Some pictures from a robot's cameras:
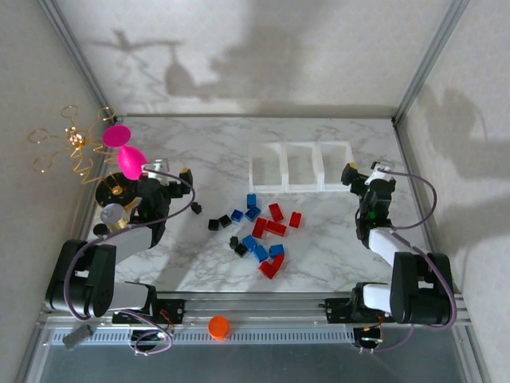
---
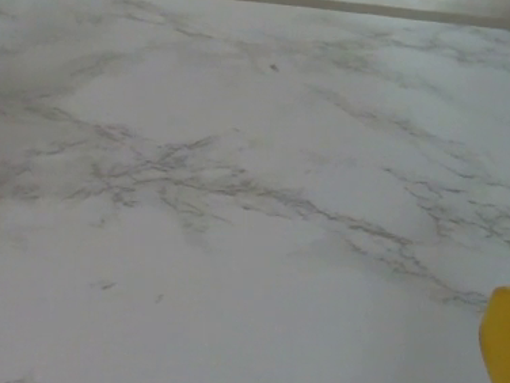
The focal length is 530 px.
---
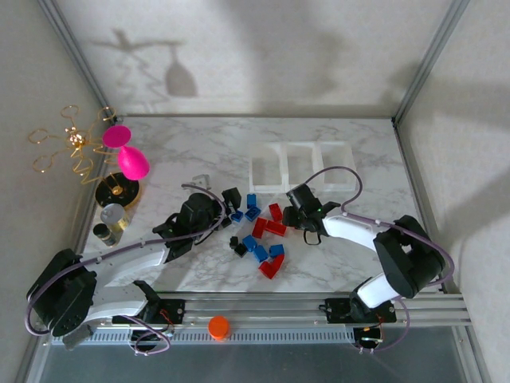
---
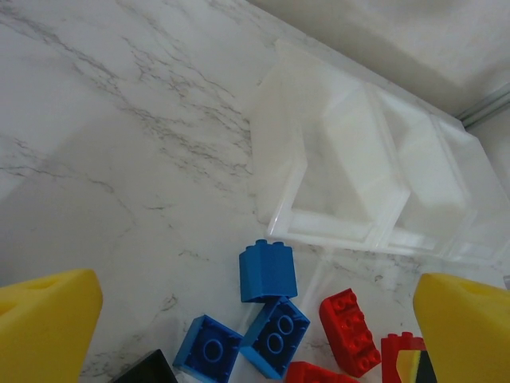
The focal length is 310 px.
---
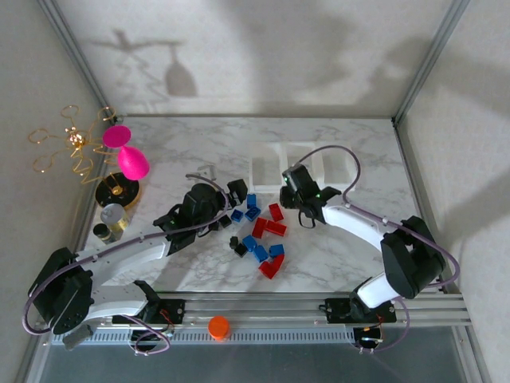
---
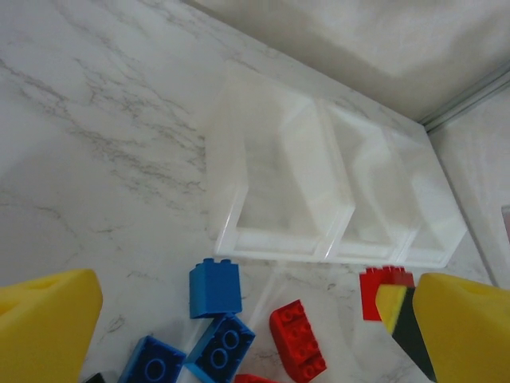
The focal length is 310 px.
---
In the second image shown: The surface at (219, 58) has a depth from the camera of 379 millimeters.
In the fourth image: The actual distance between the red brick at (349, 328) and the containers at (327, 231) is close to 81 millimeters.
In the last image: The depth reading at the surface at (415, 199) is 375 millimeters.
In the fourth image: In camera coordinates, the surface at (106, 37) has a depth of 291 millimeters.
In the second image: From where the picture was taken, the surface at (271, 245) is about 282 millimeters away.
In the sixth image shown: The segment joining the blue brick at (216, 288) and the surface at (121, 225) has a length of 94 millimeters.
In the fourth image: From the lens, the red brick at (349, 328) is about 254 millimeters away.
